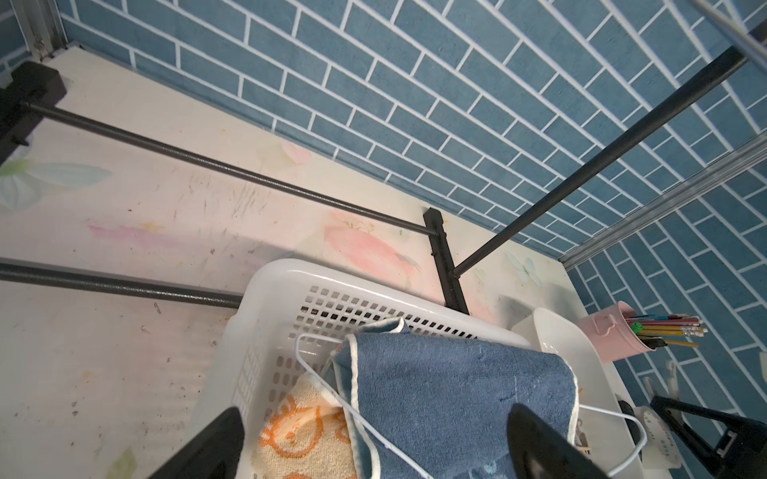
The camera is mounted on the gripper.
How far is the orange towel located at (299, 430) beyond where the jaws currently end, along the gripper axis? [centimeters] 6.9 centimeters.
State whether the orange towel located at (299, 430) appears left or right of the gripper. Left.
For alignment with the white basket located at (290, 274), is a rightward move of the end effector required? No.
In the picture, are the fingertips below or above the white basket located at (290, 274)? Below.
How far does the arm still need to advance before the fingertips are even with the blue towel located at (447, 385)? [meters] 0.115 meters.
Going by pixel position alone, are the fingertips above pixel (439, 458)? Yes.
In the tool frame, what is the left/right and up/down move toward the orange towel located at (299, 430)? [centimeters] Left: 6.0 centimeters, down: 12.2 centimeters.
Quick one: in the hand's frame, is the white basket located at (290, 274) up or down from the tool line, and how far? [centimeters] Down: 2.7 centimeters.
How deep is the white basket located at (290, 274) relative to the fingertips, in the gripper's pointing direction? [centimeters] 13.4 centimeters.
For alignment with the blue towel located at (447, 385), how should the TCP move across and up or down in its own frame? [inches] Right: 2.7 inches, down: 5.2 inches.
